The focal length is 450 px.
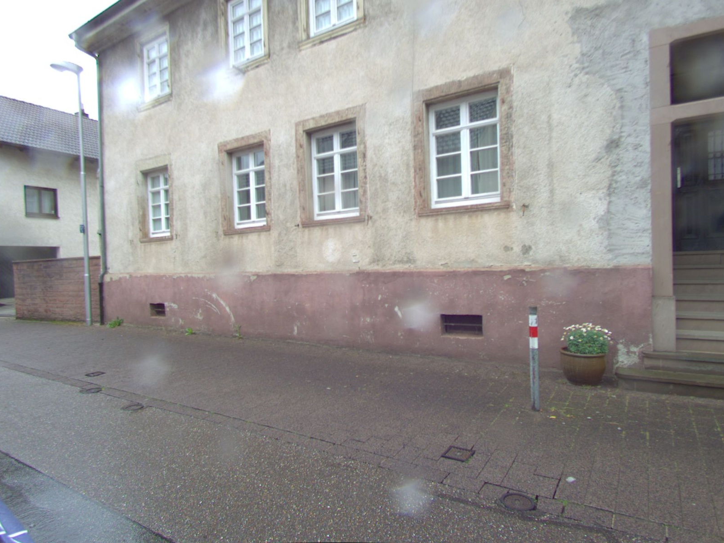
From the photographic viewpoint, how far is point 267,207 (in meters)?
7.93

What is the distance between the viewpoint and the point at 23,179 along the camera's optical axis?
18.4 m

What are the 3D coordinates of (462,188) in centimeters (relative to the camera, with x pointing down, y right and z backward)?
(-118, 146, -670)

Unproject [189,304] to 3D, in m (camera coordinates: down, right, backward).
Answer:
(0.67, -3.53, -9.09)

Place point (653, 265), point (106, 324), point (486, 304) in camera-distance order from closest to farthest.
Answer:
1. point (653, 265)
2. point (486, 304)
3. point (106, 324)

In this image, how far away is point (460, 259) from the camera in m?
6.10

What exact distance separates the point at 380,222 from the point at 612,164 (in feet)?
9.83

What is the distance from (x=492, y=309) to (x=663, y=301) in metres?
1.78

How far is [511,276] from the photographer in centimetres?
573

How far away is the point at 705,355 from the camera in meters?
4.83

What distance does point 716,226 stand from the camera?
6.23 metres

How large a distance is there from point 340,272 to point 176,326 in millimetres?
4362

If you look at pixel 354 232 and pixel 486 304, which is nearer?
pixel 486 304

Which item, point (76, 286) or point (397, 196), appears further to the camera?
point (76, 286)

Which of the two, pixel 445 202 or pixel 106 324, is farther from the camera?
pixel 106 324

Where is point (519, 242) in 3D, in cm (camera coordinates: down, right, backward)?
(-35, 195, -571)

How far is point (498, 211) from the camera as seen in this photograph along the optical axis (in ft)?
19.1

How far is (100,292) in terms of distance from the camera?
10.8m

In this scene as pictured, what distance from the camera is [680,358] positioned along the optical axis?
4797 millimetres

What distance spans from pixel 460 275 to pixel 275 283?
10.9ft

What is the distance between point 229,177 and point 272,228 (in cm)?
155

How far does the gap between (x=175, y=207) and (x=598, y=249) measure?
7.84m

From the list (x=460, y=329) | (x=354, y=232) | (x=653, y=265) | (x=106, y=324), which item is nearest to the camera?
(x=653, y=265)
